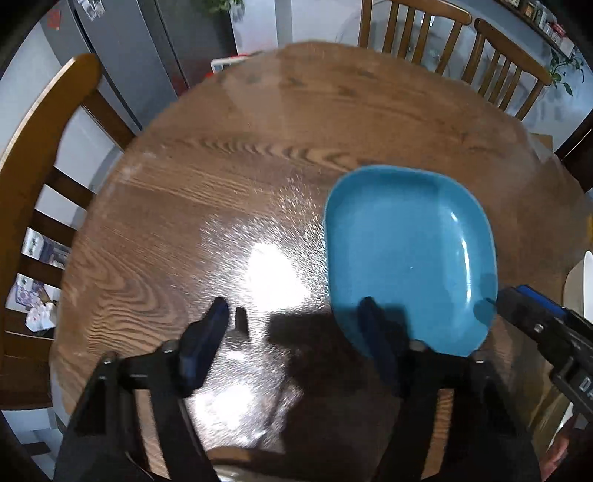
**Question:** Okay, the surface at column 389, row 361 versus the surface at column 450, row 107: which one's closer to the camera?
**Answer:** surface at column 389, row 361

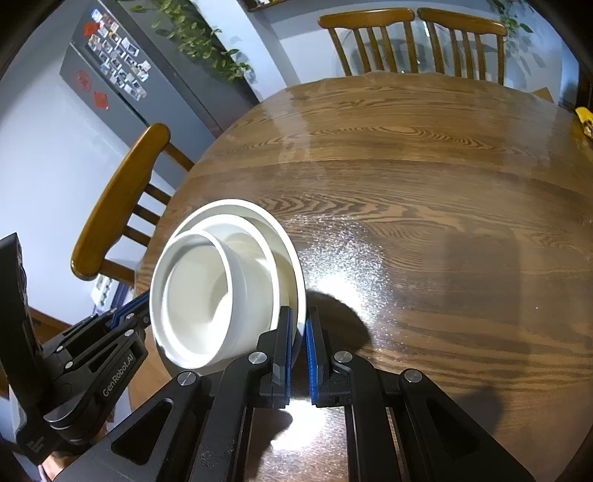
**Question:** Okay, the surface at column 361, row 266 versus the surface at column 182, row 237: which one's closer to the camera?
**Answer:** surface at column 182, row 237

